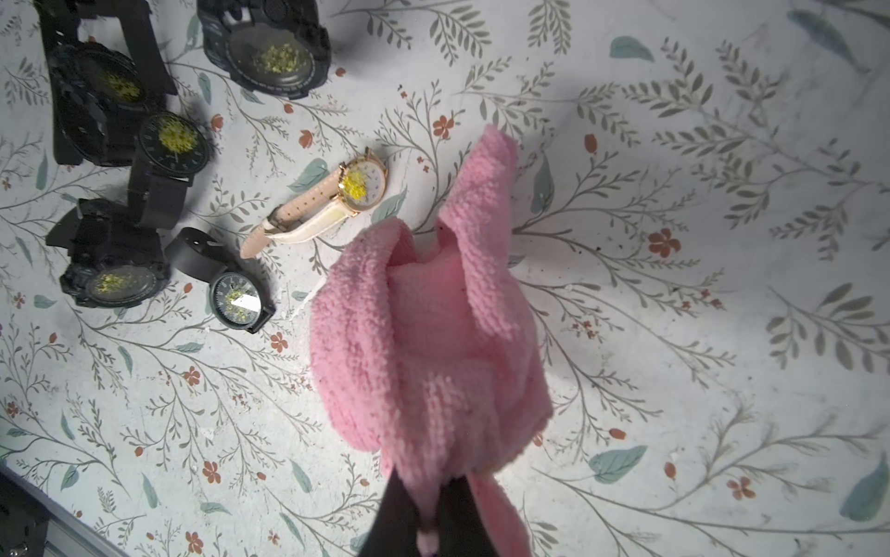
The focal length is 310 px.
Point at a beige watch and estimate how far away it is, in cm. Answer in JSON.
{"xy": [350, 190], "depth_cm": 18.7}
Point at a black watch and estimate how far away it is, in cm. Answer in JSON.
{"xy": [196, 254], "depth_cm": 21.1}
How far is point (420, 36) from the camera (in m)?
0.195
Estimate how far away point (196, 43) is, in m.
0.235
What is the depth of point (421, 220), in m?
0.201
